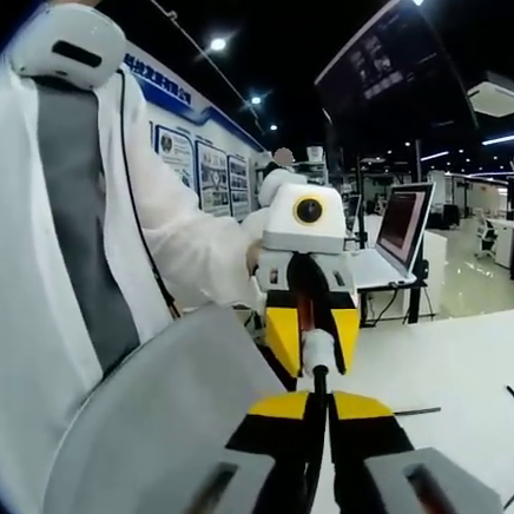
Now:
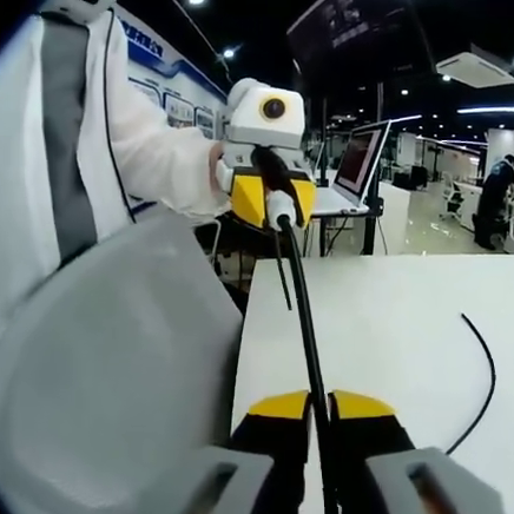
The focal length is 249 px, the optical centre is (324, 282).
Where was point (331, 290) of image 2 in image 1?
[380, 367]
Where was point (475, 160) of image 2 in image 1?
[503, 191]
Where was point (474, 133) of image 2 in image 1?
[500, 164]
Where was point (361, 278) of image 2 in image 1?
[408, 350]
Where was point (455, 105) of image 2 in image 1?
[480, 137]
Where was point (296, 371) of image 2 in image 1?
hidden
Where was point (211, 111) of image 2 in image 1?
[244, 158]
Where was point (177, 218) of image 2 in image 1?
[220, 311]
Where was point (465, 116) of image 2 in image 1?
[490, 147]
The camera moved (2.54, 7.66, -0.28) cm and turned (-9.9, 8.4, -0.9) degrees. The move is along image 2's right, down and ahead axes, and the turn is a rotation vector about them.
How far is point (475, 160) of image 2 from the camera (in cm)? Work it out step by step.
Same point in image 1: (503, 191)
Lens distortion: too large to triangulate
Estimated depth: about 444.6 cm
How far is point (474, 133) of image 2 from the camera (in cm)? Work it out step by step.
Same point in image 1: (500, 164)
Lens distortion: too large to triangulate
Estimated depth: about 443.8 cm
